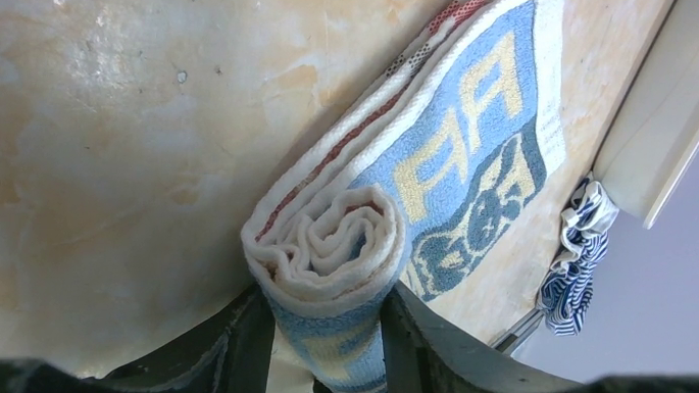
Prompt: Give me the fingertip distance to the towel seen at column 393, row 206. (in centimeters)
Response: 3.8

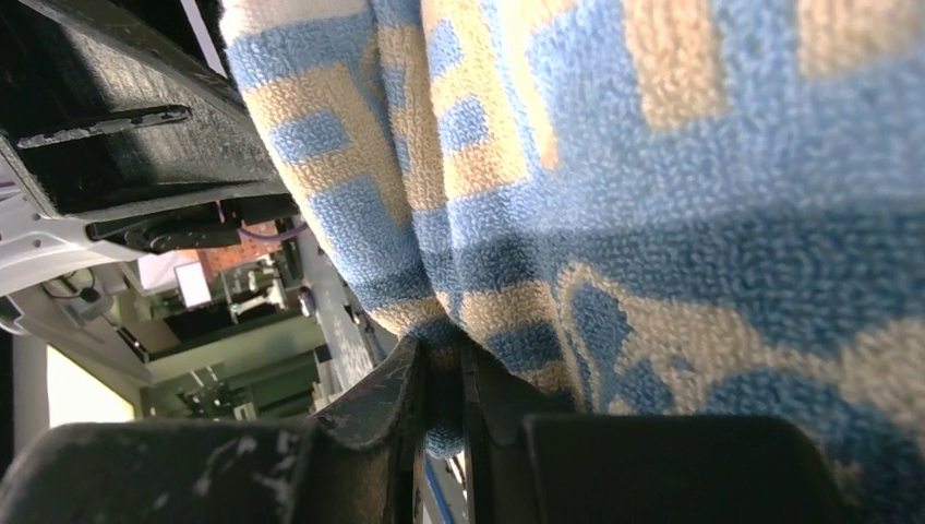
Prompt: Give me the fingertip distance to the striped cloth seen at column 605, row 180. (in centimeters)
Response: 8.7

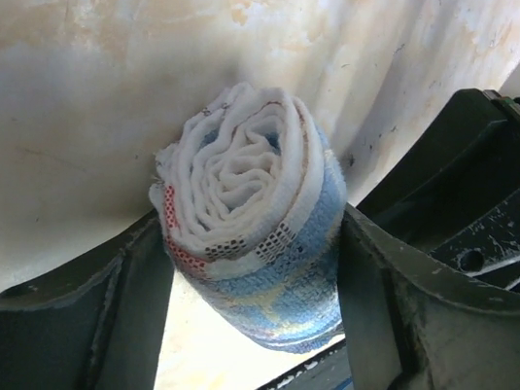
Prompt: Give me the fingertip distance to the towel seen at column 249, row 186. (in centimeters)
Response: 3.7

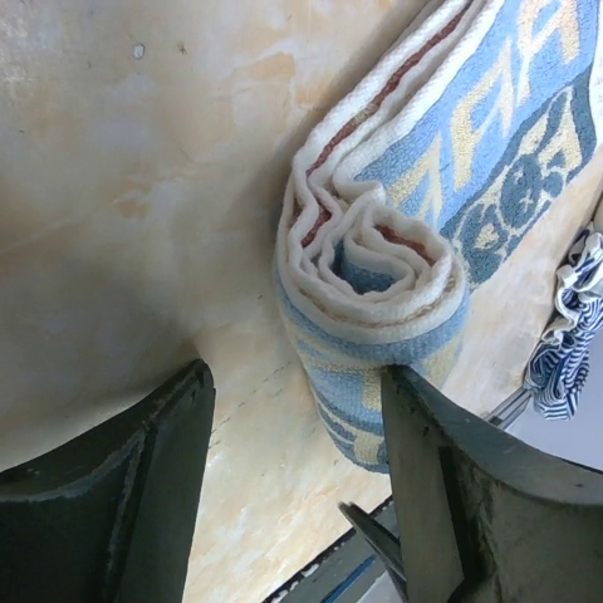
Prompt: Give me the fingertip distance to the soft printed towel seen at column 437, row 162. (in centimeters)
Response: 7.6

